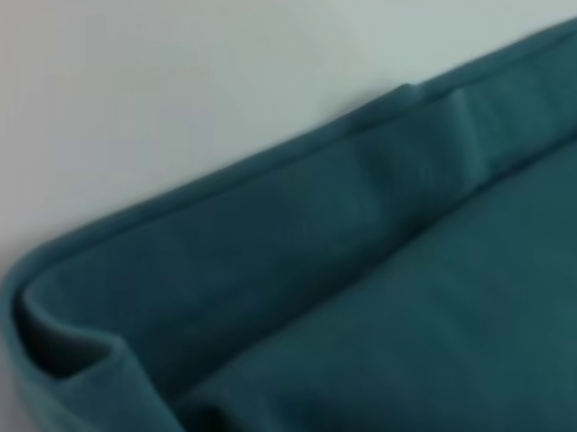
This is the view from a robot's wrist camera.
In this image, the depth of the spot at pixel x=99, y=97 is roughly 224 millimeters.
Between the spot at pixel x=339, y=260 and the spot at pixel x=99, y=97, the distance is 65 millimeters.
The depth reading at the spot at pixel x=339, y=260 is 233 millimeters.
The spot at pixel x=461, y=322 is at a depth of 209 millimeters.
